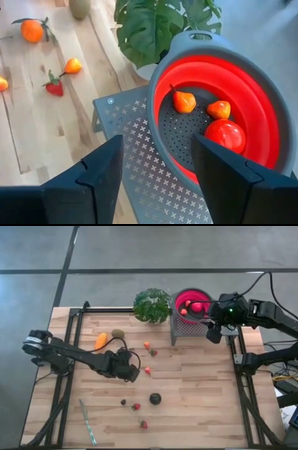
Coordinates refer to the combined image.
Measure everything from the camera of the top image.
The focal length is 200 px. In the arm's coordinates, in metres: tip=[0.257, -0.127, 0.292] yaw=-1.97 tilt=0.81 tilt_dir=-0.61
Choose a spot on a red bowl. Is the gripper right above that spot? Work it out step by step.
Red bowl: at (268, 118)
Spot straight below the gripper: (114, 185)
Error right in the image ≈ 0.196 m
Error up in the image ≈ 0.079 m
Image right, in the arm's axes = (cos(yaw), sin(yaw)) = (cos(-1.97), sin(-1.97)) = (-0.389, -0.921)
Image up, in the arm's axes = (-sin(yaw), cos(yaw)) = (0.921, -0.389)
Move = error right × image right + error up × image up = 0.196 × (-0.389, -0.921) + 0.079 × (0.921, -0.389) = (-0.003, -0.211) m
Target = tip + move = (0.257, -0.127) + (-0.003, -0.211) = (0.254, -0.338) m
Length of the move = √((-0.003)² + (-0.211)²) = 0.211 m
Lined up (within 0.02 m)? 0.211 ≥ 0.02, so no
